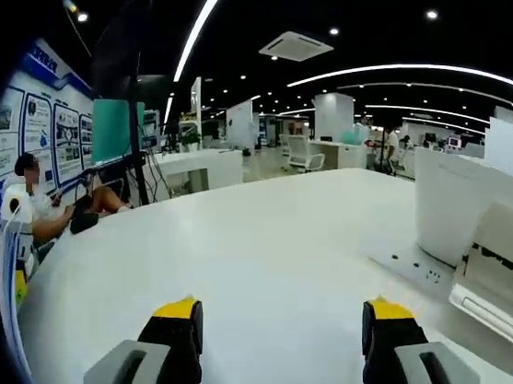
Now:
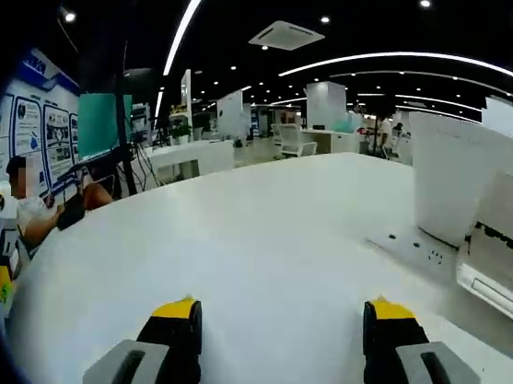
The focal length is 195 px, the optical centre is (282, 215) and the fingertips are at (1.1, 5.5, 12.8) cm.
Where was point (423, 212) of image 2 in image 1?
[423, 234]
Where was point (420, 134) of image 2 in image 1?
[424, 165]
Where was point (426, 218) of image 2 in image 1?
[427, 238]
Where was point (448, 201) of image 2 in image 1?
[446, 225]
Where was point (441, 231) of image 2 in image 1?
[440, 251]
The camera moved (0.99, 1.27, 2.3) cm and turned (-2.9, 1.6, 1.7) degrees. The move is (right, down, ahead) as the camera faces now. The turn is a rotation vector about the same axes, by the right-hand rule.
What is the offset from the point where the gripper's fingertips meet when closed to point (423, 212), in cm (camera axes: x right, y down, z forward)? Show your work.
Same point in image 1: (423, 234)
Lens distortion: too large to triangulate
Depth by eye ≈ 21.2 cm
Right of the camera ≈ 19.0 cm
Down from the camera ≈ -0.5 cm
From the fingertips = (right, down, depth) - fingertips = (19.0, -0.5, 21.2) - (1.1, 5.5, 12.8) = (17.9, -6.0, 8.4) cm
Between the fingers? no
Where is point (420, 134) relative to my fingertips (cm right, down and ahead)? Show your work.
Same point in image 1: (424, 165)
Lens distortion: too large to triangulate
Depth by eye ≈ 16.3 cm
Right of the camera ≈ 15.5 cm
Down from the camera ≈ -9.1 cm
From the fingertips = (right, down, depth) - fingertips = (15.5, -9.1, 16.3) - (1.1, 5.5, 12.8) = (14.4, -14.6, 3.5) cm
Between the fingers? no
